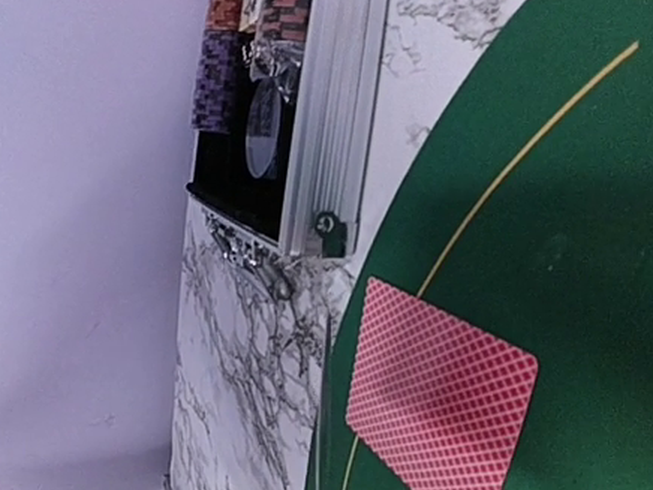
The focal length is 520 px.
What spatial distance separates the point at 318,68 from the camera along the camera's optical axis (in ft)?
0.629

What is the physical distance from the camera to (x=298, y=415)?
0.846 feet

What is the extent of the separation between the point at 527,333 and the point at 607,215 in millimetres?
38

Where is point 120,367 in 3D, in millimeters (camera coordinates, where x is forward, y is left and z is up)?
(617, 266, -157)

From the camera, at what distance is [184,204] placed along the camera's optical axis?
601mm

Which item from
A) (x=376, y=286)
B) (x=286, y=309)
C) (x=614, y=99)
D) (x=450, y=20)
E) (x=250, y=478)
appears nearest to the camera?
(x=614, y=99)

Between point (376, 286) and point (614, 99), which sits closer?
point (614, 99)

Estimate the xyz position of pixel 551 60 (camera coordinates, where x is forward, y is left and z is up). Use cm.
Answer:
(12.1, -5.9, 4.9)

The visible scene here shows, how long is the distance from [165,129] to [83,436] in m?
0.422

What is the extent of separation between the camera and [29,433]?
580mm

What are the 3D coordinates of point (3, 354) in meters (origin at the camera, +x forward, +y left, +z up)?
(0.544, 0.400, -0.133)

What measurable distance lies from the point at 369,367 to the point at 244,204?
0.358ft

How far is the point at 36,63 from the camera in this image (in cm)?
48.8

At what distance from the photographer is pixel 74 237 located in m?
0.554

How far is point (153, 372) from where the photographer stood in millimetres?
639

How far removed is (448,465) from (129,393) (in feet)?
1.912

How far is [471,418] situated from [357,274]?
8.7 cm

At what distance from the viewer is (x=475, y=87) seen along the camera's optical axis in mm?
149

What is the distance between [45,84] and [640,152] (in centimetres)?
57.4

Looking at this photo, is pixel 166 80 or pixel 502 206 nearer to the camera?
pixel 502 206

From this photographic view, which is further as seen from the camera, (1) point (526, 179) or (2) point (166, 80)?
(2) point (166, 80)

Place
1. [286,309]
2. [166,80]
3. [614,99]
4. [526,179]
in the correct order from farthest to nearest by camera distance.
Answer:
[166,80]
[286,309]
[526,179]
[614,99]

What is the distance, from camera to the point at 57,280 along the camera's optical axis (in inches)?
21.90
